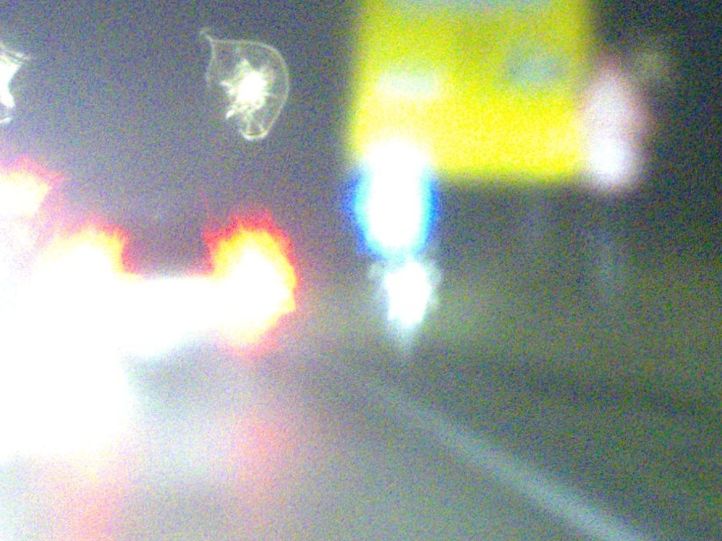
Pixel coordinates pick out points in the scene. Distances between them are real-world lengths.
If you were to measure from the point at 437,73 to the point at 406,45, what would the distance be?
2.02 feet

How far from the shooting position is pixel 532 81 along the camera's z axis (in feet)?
134

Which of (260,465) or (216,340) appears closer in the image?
(216,340)

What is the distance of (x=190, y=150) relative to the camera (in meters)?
40.7

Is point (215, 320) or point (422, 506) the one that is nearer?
point (215, 320)

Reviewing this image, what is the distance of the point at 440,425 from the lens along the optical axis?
40.9m

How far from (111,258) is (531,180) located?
20265 millimetres

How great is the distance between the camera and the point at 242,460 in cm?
4071

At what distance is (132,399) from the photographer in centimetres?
2119

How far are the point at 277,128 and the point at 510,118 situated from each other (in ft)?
11.2

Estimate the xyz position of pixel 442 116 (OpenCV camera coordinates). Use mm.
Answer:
(1188, -2234, 40776)

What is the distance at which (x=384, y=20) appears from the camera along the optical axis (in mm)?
40648

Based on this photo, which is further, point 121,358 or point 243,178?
point 243,178

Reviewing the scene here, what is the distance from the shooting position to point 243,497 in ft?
134

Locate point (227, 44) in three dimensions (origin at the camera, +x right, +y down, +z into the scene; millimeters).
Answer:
(-1950, -3280, 40643)

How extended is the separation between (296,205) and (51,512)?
88.1 ft

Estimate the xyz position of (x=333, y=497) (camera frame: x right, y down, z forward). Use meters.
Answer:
(-0.40, 3.30, 40.81)

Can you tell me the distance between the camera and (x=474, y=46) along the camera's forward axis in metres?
40.8

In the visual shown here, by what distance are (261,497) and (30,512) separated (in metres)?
26.6

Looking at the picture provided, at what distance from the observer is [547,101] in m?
40.9

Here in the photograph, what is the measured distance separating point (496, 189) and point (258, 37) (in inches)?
162
